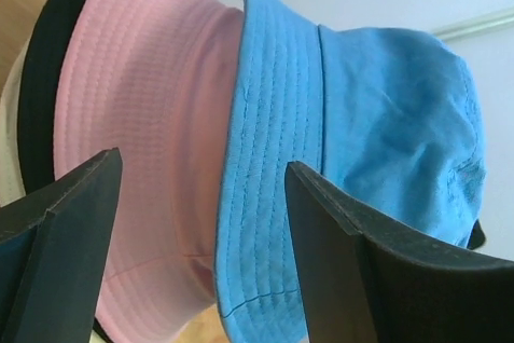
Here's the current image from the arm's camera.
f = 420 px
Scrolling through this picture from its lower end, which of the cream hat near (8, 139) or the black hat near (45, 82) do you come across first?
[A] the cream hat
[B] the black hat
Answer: A
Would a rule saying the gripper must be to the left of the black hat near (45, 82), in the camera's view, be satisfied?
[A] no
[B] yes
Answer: A
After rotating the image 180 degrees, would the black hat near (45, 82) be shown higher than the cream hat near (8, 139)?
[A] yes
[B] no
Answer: B
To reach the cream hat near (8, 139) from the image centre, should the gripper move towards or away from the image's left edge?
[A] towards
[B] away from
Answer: A
